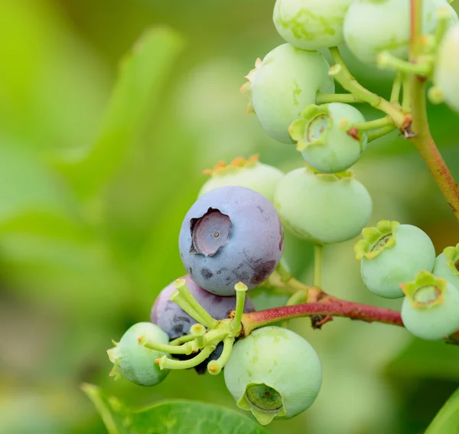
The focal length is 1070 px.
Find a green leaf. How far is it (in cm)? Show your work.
Location: (126, 111)
Edge pixels: (79, 195), (170, 30)
Size in the image = √((170 − 79)² + (195 − 30)²) = 188 px
Real size ≈ 4.1 cm
Depth = focal length × real size ÷ size in the image = 1070 × 4.1 ÷ 188 = 23.3 cm
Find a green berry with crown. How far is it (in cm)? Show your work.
Location: (285, 87)
Edge pixels: (259, 121), (314, 51)
Size in the image = √((314 − 259)² + (121 − 51)²) = 89 px
Real size ≈ 1.1 cm
Depth = focal length × real size ÷ size in the image = 1070 × 1.1 ÷ 89 = 13.2 cm
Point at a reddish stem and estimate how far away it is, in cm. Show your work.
Location: (320, 310)
Edge pixels: (242, 316), (397, 311)
Size in the image = √((397 − 242)² + (316 − 311)²) = 155 px
Real size ≈ 2.1 cm
Depth = focal length × real size ÷ size in the image = 1070 × 2.1 ÷ 155 = 14.5 cm
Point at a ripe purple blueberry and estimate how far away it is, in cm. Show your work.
Location: (231, 239)
Edge pixels: (199, 285), (262, 195)
Size in the image = √((262 − 199)² + (285 − 195)²) = 110 px
Real size ≈ 1.4 cm
Depth = focal length × real size ÷ size in the image = 1070 × 1.4 ÷ 110 = 13.6 cm
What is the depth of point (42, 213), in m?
0.228
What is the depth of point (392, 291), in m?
0.136
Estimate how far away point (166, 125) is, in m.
0.271
